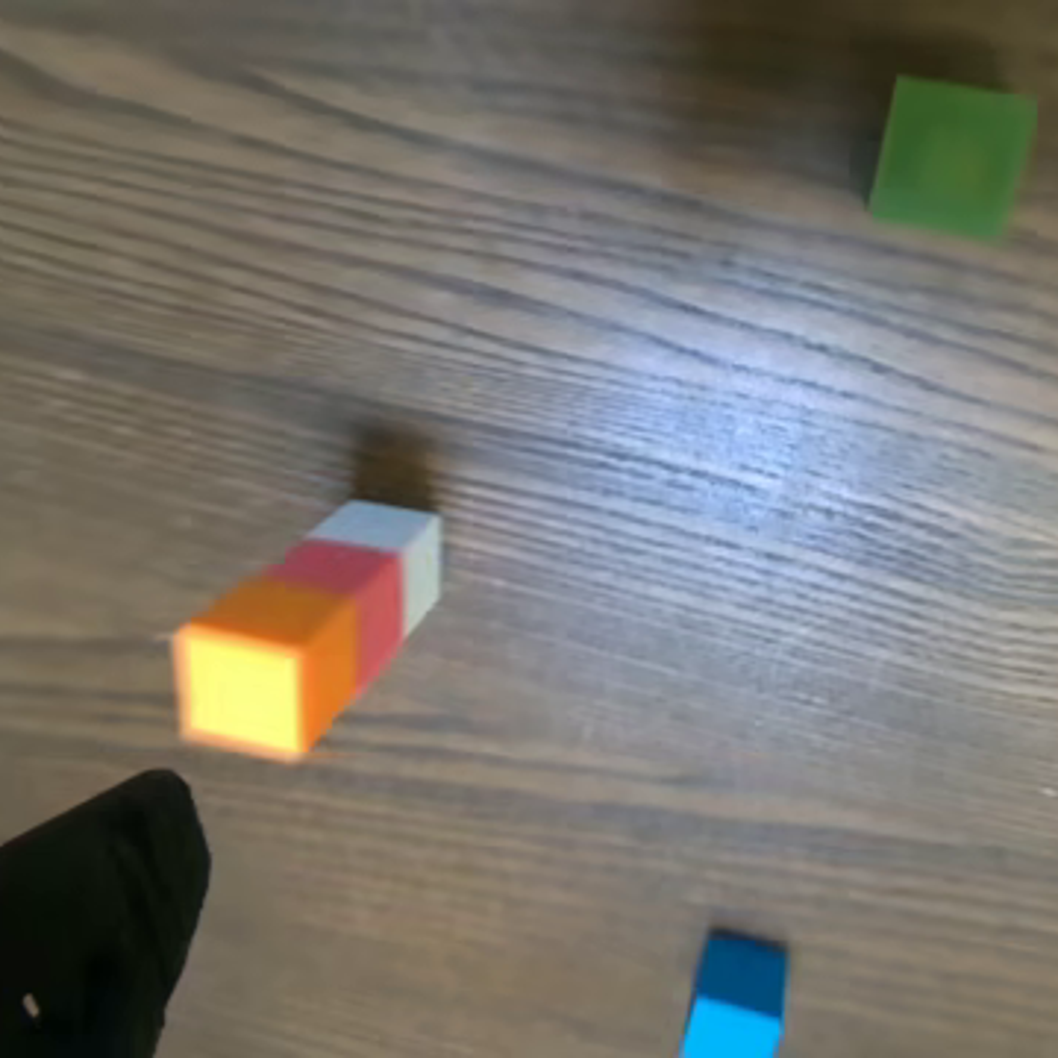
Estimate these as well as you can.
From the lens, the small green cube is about 18.9 centimeters away.
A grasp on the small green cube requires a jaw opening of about 2.8 centimeters.
